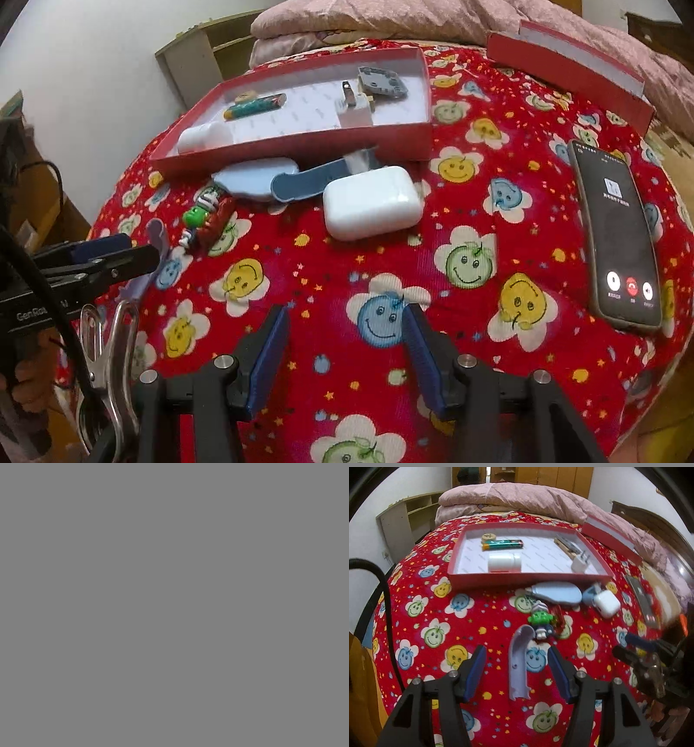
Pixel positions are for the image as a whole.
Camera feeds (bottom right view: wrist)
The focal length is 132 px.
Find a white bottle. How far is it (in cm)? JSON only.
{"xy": [504, 561], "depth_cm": 15.6}
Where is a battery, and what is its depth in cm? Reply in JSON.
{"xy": [503, 544], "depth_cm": 22.5}
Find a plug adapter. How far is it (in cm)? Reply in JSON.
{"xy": [580, 564], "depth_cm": 20.1}
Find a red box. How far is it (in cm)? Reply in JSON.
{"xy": [521, 579], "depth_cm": 16.9}
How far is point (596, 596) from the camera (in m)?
0.182
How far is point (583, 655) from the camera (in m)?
0.144
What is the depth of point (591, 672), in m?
0.133
